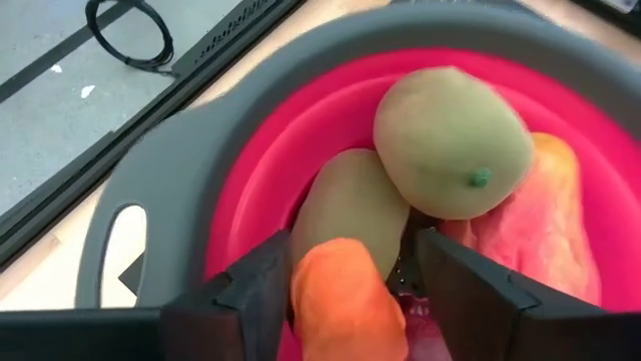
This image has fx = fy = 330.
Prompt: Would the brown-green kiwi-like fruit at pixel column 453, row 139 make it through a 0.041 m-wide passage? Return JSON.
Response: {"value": false}

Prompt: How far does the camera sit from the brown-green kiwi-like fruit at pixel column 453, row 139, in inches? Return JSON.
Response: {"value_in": 3.9}

